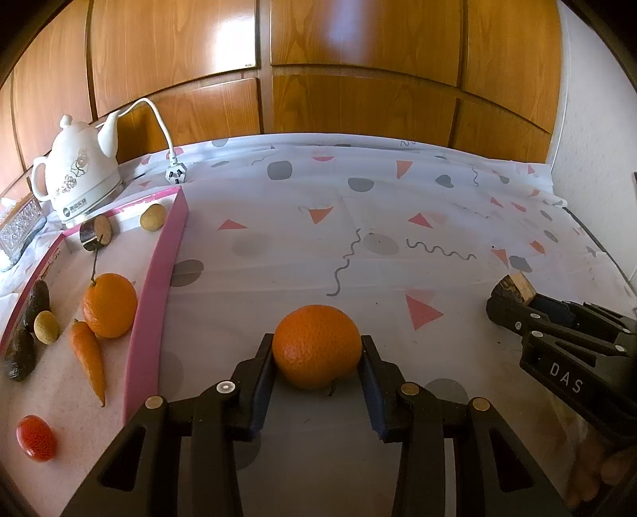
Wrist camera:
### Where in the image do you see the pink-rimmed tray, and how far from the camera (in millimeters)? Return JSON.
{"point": [155, 294], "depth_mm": 120}

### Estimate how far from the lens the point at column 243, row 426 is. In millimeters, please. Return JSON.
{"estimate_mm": 60}

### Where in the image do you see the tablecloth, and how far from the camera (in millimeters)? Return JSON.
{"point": [358, 239], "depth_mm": 200}

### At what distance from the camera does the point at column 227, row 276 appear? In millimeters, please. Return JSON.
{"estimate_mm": 160}

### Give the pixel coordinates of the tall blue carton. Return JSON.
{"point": null}

